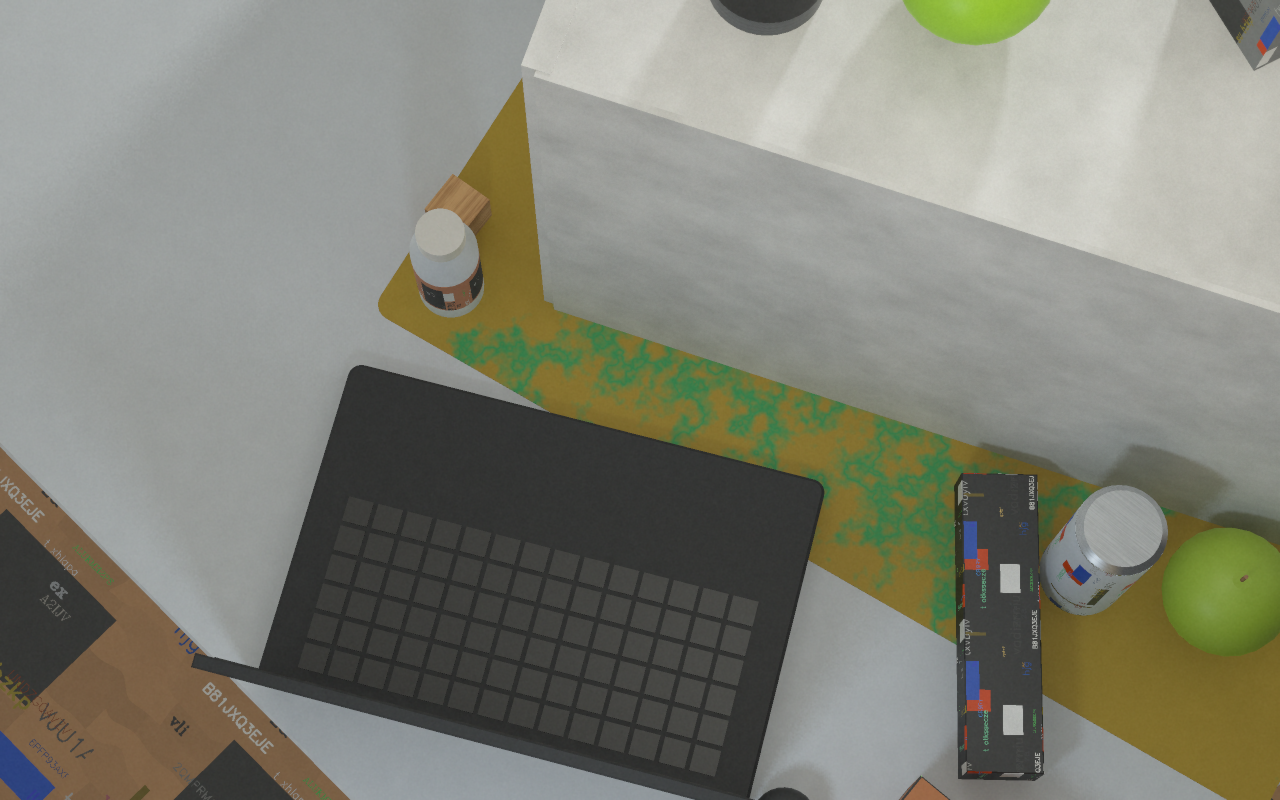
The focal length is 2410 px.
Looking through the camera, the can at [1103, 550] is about 1.38 metres away.
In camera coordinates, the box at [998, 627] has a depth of 1.46 metres.
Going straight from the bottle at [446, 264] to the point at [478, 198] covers 0.09 metres.
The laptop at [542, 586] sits 1.49 metres from the camera.
